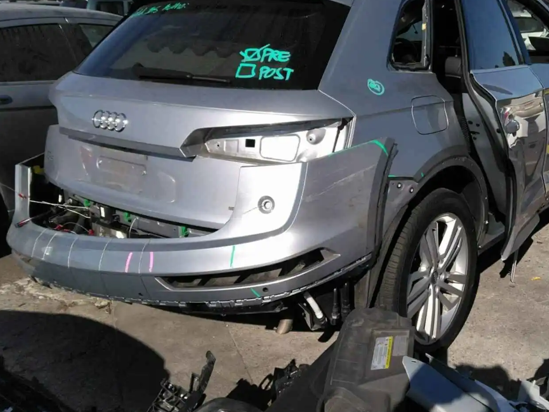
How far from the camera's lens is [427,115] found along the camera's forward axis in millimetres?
2893

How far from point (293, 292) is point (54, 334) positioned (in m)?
1.78

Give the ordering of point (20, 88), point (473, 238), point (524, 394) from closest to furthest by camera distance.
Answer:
point (524, 394) → point (473, 238) → point (20, 88)

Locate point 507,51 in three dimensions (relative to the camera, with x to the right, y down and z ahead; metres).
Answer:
(1.40, -0.93, 3.59)

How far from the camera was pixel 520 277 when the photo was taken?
4.11m

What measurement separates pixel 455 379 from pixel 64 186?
6.56ft

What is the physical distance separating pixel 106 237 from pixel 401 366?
4.85 ft

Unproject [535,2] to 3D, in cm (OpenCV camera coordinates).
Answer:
(187, -145, 425)

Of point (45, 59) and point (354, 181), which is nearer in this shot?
point (354, 181)

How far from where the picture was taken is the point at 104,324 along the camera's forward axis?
12.1 ft

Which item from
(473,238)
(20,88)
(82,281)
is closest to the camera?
(82,281)

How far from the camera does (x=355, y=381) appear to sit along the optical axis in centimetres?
176

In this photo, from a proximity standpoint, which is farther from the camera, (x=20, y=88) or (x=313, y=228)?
(x=20, y=88)

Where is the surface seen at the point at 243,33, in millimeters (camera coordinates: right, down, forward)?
(-136, -758, 2724)

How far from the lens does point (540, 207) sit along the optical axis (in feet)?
12.8

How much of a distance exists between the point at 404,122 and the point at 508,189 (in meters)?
1.05

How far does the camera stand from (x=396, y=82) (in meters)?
2.75

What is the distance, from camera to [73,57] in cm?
492

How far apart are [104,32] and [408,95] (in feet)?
10.8

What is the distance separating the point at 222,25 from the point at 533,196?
7.09 ft

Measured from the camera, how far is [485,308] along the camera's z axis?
369 cm

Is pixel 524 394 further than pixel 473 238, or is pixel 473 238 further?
pixel 473 238

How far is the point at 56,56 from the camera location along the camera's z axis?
4827 millimetres
